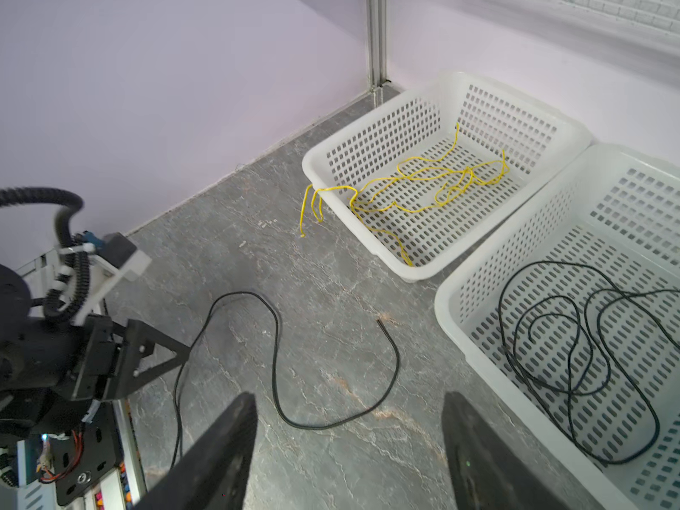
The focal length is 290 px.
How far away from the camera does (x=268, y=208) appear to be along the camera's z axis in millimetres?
539

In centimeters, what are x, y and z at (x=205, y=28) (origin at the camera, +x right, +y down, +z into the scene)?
(-22.4, -35.3, 47.0)

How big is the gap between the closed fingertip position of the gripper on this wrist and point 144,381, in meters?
0.291

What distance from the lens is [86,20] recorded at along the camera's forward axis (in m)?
0.393

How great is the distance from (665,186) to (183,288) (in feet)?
2.254

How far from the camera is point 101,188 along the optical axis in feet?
1.761

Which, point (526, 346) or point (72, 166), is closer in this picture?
point (526, 346)

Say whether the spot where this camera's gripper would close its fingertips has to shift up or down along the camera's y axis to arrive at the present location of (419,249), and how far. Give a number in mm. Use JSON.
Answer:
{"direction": "up", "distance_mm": 56}

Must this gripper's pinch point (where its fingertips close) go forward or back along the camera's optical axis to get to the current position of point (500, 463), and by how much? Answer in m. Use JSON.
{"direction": "back", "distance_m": 0.032}

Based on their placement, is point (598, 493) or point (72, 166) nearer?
point (598, 493)

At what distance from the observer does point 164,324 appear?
0.452 metres

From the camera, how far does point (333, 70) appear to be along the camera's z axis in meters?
0.652

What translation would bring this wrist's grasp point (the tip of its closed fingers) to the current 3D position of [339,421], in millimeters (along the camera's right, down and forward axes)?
(-2, 140, 257)

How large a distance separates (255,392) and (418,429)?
0.684 ft

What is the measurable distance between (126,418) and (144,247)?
0.268 metres

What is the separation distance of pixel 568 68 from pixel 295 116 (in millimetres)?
516

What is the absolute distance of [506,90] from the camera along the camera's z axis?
449mm

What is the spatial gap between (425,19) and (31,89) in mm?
652

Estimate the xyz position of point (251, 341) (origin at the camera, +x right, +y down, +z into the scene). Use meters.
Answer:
(-0.126, 0.116, 0.418)

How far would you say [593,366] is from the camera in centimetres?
33.4

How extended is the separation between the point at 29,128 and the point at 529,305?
29.80 inches

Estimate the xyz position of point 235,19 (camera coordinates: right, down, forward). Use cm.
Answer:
(-18.0, -38.1, 48.6)

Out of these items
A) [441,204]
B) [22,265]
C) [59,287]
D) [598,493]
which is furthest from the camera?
[22,265]

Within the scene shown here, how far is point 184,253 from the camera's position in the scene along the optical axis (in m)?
0.516

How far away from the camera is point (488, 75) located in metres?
0.495

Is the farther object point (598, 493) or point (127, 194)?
point (127, 194)

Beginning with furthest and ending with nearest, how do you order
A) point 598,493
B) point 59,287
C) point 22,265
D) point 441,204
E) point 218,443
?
point 22,265 > point 441,204 > point 59,287 > point 598,493 > point 218,443
